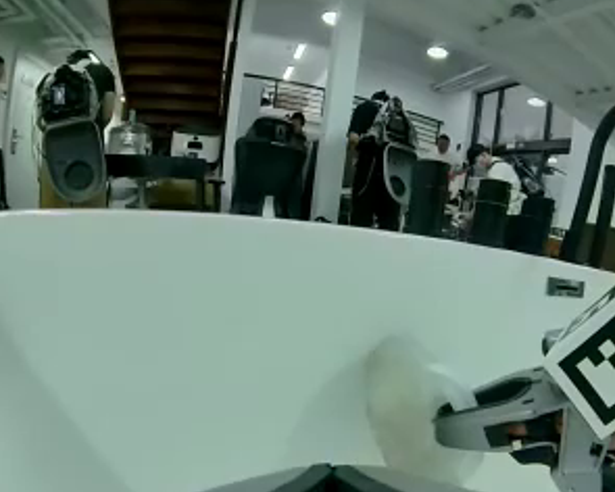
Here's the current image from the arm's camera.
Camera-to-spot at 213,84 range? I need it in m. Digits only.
3.69
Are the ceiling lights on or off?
They are on.
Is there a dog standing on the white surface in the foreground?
No, there is no dog on the white surface.
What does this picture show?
A gripper holds a pale, translucent object against a smooth white surface, with several people and dark furniture in a large room behind it.
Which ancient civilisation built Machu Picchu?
The Inca
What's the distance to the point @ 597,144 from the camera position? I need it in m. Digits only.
0.39
